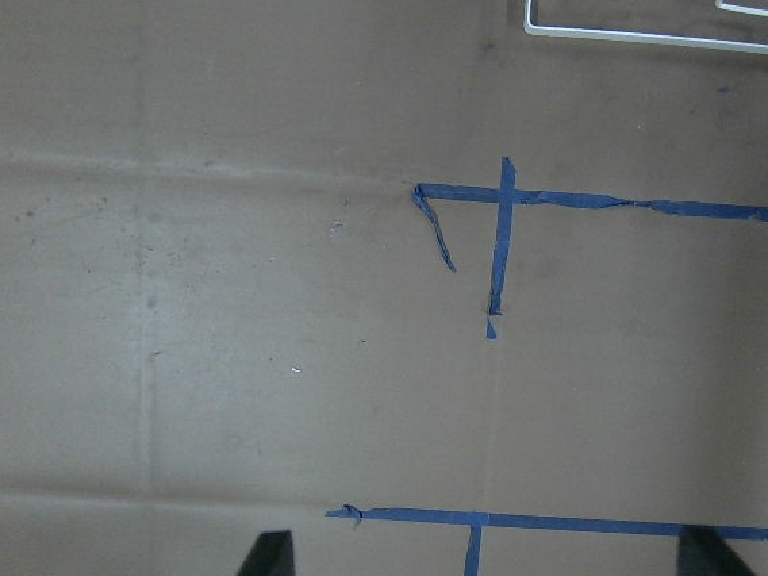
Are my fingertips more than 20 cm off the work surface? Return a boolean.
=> true
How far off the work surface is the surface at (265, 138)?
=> ~0.0 cm
